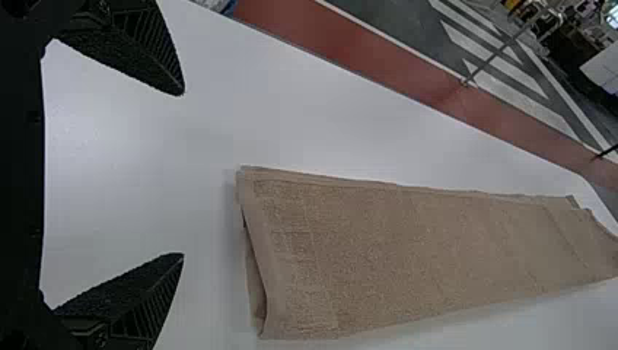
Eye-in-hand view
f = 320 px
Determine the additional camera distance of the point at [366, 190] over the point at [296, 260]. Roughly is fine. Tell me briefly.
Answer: About 10 centimetres further away.
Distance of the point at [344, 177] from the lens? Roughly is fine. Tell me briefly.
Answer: I'd estimate 39 centimetres.
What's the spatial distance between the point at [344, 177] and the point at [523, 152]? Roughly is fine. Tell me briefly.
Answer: Somewhere around 60 centimetres.
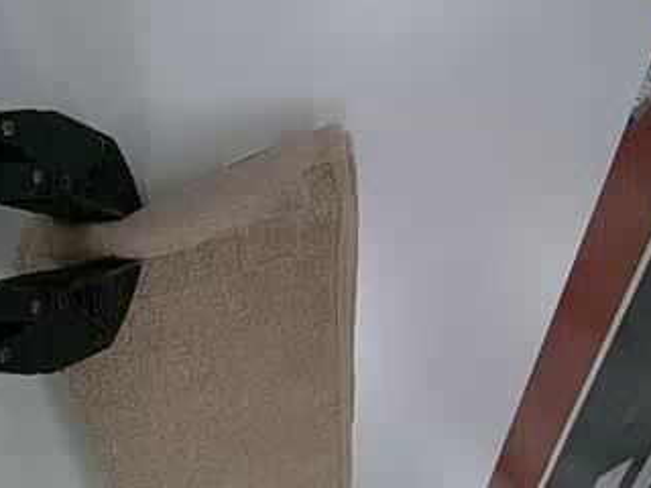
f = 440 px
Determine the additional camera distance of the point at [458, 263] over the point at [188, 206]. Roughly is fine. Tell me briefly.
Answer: About 14 centimetres further away.
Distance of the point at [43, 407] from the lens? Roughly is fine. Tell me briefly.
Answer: I'd estimate 21 centimetres.
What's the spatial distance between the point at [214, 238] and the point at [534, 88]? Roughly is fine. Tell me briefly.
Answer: Somewhere around 24 centimetres.
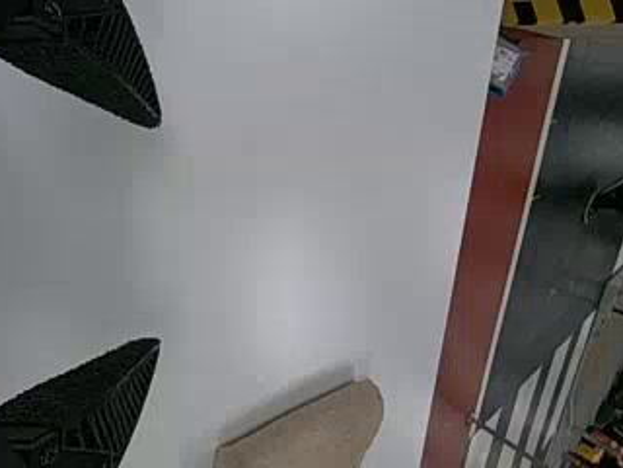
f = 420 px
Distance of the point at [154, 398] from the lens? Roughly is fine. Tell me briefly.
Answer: I'd estimate 29 centimetres.
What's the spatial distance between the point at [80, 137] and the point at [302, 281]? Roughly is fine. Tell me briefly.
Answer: Somewhere around 20 centimetres.
